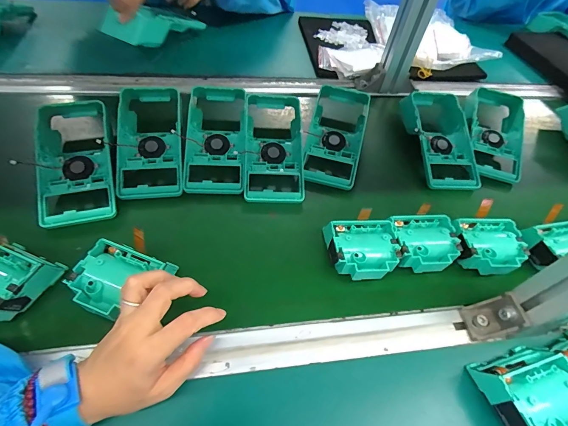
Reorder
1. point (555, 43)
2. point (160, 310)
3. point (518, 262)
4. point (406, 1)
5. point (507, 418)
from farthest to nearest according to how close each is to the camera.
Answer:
point (555, 43) > point (406, 1) > point (518, 262) > point (507, 418) > point (160, 310)

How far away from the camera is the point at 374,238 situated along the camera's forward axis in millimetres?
378

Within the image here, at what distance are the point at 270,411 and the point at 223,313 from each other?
0.105m

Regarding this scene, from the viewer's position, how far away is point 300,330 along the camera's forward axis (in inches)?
13.50

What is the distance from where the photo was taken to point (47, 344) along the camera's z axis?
0.317 m

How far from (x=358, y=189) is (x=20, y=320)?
0.418 meters

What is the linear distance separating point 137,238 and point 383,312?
273 millimetres

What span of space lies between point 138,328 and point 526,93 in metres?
0.822

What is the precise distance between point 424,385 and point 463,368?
0.152 feet

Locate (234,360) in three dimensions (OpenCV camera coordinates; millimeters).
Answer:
(-47, 141, 320)

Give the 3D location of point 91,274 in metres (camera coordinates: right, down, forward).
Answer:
(-0.189, 0.060, 0.328)

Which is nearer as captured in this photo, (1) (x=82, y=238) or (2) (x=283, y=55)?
(1) (x=82, y=238)

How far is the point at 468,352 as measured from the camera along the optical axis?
1.125 ft

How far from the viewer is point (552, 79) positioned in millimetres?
719

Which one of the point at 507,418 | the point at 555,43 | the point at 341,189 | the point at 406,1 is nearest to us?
the point at 507,418

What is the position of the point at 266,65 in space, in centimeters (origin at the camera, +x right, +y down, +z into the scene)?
(-4.4, -36.5, 82.7)

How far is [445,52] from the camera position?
68.9 centimetres

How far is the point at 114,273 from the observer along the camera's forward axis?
33.5 centimetres

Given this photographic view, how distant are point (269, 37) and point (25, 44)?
490mm

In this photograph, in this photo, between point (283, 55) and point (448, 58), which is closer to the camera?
point (448, 58)

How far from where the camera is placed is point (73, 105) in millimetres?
470

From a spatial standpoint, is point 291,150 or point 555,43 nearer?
point 291,150

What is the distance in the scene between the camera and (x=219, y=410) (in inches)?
11.81
